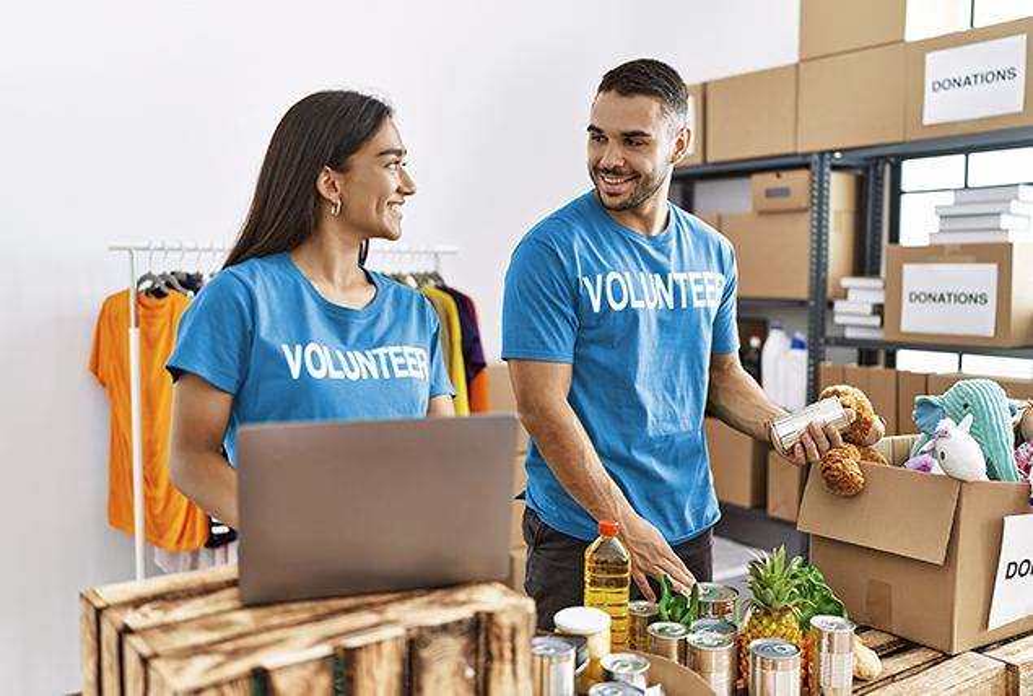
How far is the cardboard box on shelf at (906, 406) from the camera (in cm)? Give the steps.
Endpoints: (911, 371), (911, 434)
Physical size ≈ 20.9 cm
Size in the image = 434 - 371 = 63 px
Focal length ≈ 850 px
Depth = focal length · physical size / size in the image = 850 · 20.9 / 63 = 282.0 cm
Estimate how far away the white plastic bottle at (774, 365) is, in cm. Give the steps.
Endpoints: (777, 324), (772, 401)
Physical size ≈ 31.6 cm
Size in the image = √((777 - 772)² + (401 - 324)²) = 77 px
Depth = focal length · physical size / size in the image = 850 · 31.6 / 77 = 348.8 cm
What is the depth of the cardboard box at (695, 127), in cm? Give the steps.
Endpoints: (691, 85), (691, 165)
Physical size ≈ 34.1 cm
Size in the image = 165 - 85 = 80 px
Depth = focal length · physical size / size in the image = 850 · 34.1 / 80 = 362.3 cm
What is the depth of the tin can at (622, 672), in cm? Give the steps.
Endpoints: (600, 662), (647, 674)
Physical size ≈ 5.4 cm
Size in the image = √((647 - 600)² + (674 - 662)²) = 49 px
Depth = focal length · physical size / size in the image = 850 · 5.4 / 49 = 93.7 cm
